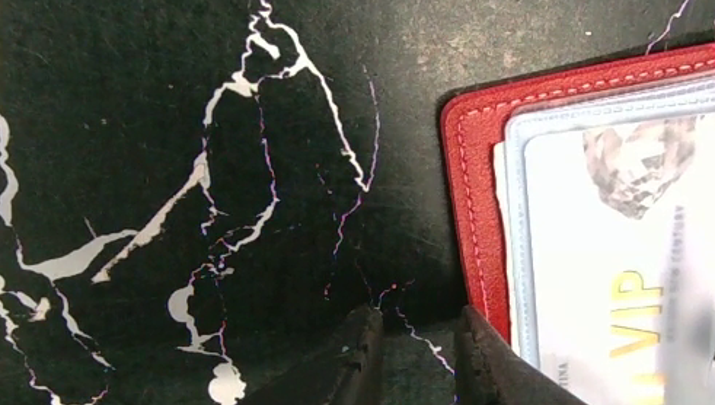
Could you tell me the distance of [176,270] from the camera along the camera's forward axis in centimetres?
13.5

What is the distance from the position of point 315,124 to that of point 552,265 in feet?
0.202

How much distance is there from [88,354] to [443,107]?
9.4 centimetres

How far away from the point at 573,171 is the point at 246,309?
7.7cm

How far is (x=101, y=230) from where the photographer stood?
0.421ft

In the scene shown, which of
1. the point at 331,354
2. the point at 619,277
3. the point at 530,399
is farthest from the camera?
the point at 619,277

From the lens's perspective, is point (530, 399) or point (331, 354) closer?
point (530, 399)

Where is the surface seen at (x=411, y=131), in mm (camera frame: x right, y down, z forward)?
(11, -14, 127)

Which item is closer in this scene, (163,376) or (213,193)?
(213,193)

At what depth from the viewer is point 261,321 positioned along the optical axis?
14.5 centimetres

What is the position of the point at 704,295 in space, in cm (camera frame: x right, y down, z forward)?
(8.4, 2.2, 14.3)

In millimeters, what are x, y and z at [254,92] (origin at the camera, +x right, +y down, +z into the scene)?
(-18, -20, 119)

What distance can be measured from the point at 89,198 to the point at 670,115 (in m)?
0.115

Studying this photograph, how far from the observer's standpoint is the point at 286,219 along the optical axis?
0.435ft

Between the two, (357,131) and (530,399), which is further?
(357,131)

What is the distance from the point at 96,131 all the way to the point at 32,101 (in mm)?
11

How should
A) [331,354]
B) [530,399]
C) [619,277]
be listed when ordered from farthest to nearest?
[619,277], [331,354], [530,399]

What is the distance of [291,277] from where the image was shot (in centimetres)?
14.0

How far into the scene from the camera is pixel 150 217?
128mm

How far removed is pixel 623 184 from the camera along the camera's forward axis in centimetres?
12.9

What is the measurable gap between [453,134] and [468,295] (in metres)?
0.042

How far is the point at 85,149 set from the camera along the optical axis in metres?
0.120

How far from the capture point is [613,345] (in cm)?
15.1
